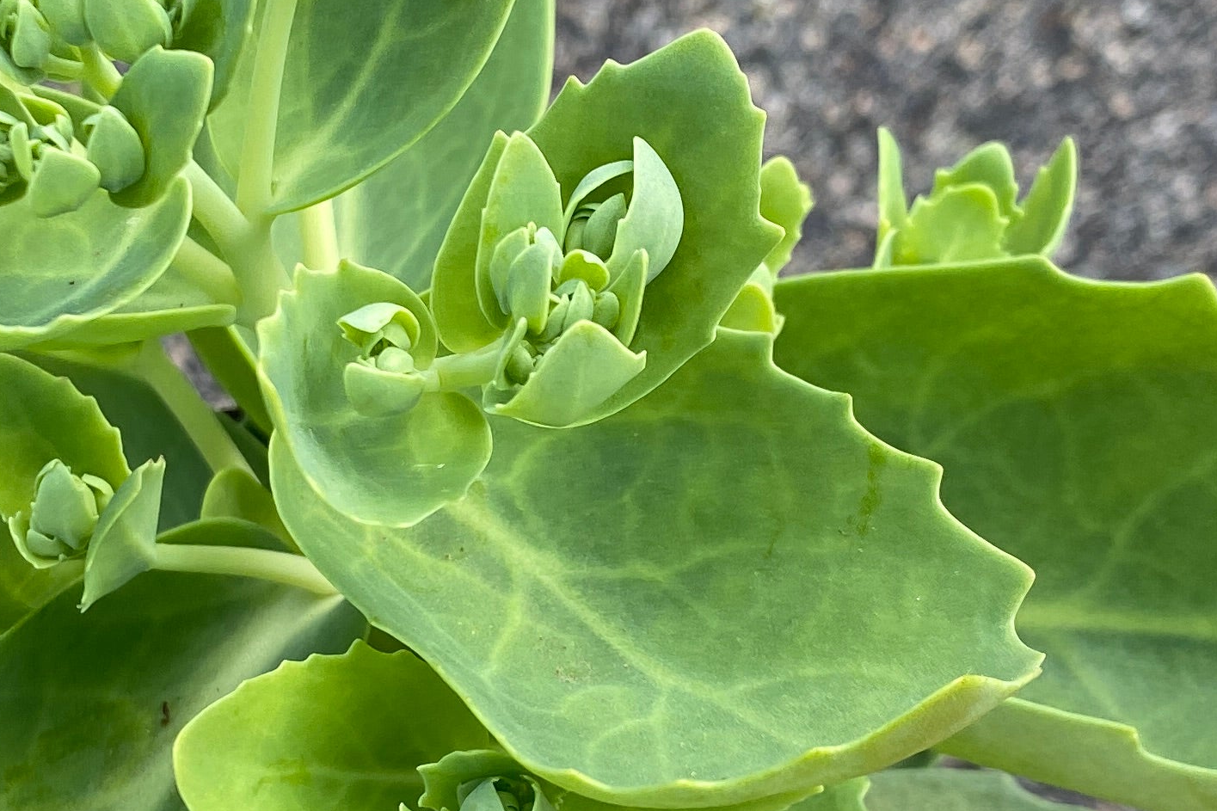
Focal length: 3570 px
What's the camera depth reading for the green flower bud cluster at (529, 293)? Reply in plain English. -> I'd estimate 26.6 centimeters.
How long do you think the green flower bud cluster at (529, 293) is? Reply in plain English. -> Probably 2.9 centimeters.
